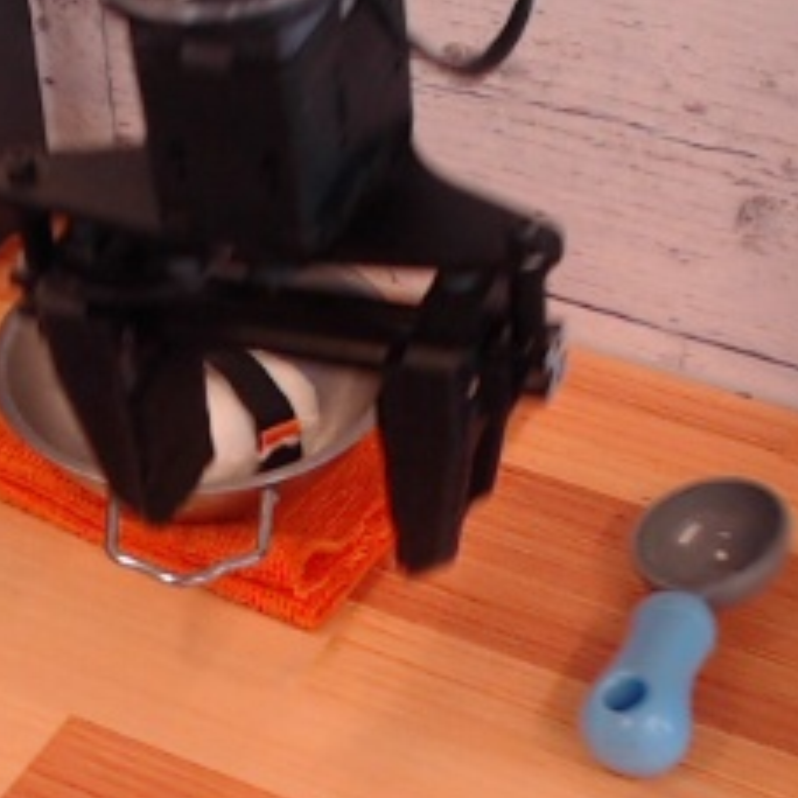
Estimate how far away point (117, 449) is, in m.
0.385
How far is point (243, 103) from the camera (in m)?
0.325
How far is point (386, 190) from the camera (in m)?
0.352
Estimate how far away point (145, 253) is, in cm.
37.7
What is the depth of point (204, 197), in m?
0.341
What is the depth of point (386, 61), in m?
0.352
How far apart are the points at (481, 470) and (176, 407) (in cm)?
5.8
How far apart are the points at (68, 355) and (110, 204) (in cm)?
3.0
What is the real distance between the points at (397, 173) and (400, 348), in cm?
3.0
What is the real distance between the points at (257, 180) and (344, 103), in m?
0.019
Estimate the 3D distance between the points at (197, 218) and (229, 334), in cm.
2.8
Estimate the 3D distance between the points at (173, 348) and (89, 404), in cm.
2.1
